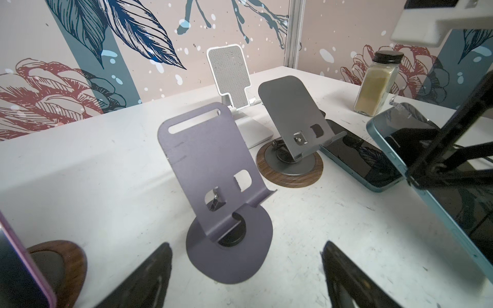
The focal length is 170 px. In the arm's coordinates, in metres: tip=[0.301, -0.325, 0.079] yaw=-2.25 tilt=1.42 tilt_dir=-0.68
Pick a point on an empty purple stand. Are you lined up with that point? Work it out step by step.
Empty purple stand: at (213, 165)
Spot straight below the gripper: (247, 296)
Offset right in the image ~ -0.023 m
Offset up in the image ~ 0.051 m
Image right, in the arm's axes = (cos(yaw), sin(yaw)) = (cos(-2.25), sin(-2.25)) = (-0.628, -0.778)
Image up, in the arm's axes = (-sin(yaw), cos(yaw)) = (0.778, -0.628)
Move = offset right * image right + offset up * image up = -0.023 * (-0.628, -0.778) + 0.051 * (0.778, -0.628) = (0.054, -0.014) m
New position = tip + move = (0.301, -0.325) + (0.054, -0.014) = (0.355, -0.339) m
Distance to move = sqrt(0.054**2 + (-0.014)**2) = 0.056 m
Lined up (within 0.02 m)? 0.056 >= 0.02, so no
